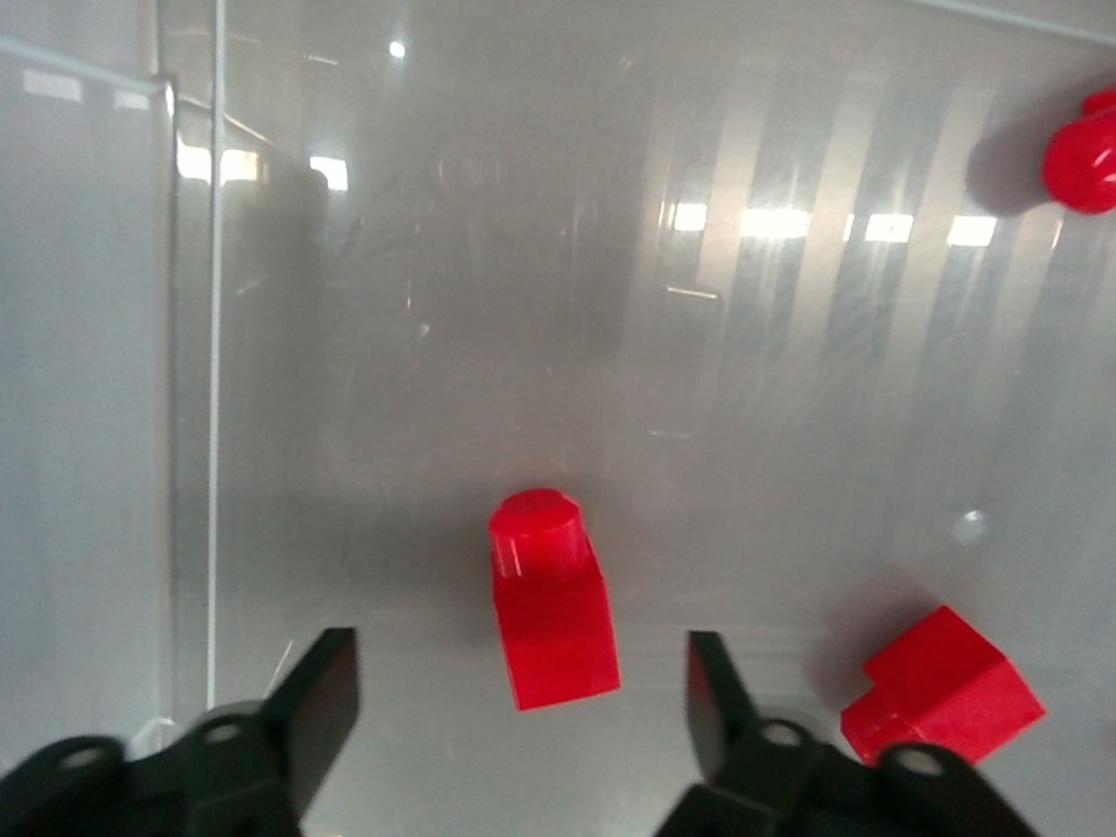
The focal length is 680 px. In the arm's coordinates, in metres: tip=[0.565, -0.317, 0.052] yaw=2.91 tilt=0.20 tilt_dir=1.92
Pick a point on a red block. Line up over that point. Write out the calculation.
Red block: at (551, 602)
Going straight down, the gripper lands at: (517, 640)
Gap right in the picture ~ 0.010 m
Gap up in the picture ~ 0.009 m
Picture right, in the arm's axes = (cos(yaw), sin(yaw)) = (cos(2.91), sin(2.91)) = (-0.973, 0.230)
Picture up, in the arm's axes = (-sin(yaw), cos(yaw)) = (-0.230, -0.973)
Move = gap right * picture right + gap up * picture up = 0.010 * (-0.973, 0.230) + 0.009 * (-0.230, -0.973) = (-0.012, -0.006) m
New position = tip + move = (0.565, -0.317) + (-0.012, -0.006) = (0.553, -0.323) m
Length of the move = sqrt((-0.012)**2 + (-0.006)**2) = 0.013 m
Already lined up (within 0.02 m)? 0.013 < 0.02, so yes
